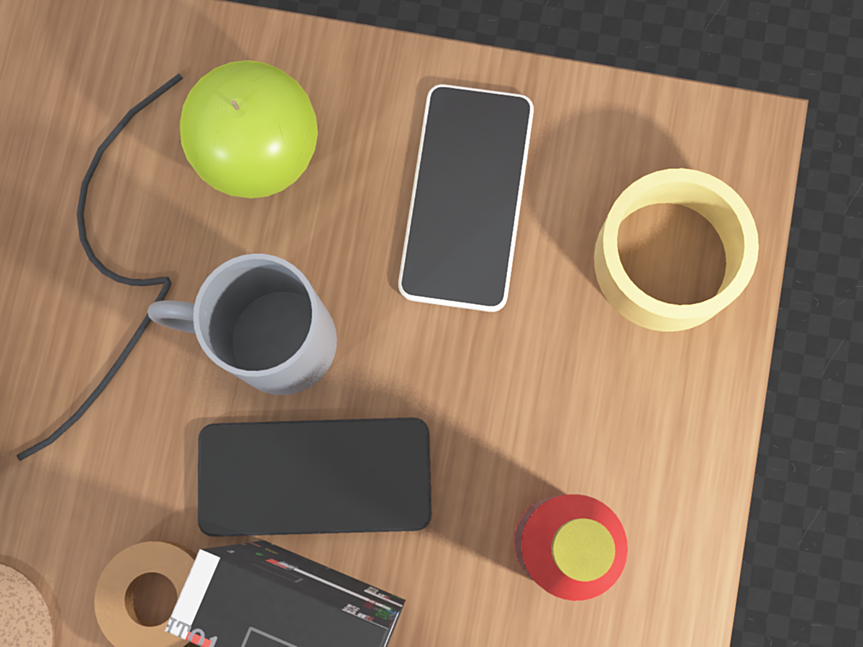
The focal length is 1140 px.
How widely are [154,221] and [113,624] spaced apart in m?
0.25

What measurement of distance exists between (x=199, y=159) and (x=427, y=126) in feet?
0.49

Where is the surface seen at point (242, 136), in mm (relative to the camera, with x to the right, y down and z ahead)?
(-111, -109, 668)

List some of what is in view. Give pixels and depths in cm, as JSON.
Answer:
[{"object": "phone", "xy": [314, 476], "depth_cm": 70.1}]

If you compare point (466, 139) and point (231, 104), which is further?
point (466, 139)

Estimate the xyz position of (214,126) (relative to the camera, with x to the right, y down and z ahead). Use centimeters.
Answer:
(-12.7, -11.6, 66.9)

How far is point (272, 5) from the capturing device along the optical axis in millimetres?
1598

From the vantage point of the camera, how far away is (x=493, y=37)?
1.58 m

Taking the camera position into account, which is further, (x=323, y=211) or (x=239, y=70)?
(x=323, y=211)

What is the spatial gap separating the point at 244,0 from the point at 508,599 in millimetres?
1142

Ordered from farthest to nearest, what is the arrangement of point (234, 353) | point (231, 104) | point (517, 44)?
1. point (517, 44)
2. point (234, 353)
3. point (231, 104)

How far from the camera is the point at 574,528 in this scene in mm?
557

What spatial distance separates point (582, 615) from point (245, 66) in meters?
0.39

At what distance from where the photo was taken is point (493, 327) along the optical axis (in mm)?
722

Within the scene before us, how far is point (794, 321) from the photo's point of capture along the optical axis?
1506 millimetres

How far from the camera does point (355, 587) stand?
2.114 ft

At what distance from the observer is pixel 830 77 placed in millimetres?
1560

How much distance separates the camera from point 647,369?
2.346ft
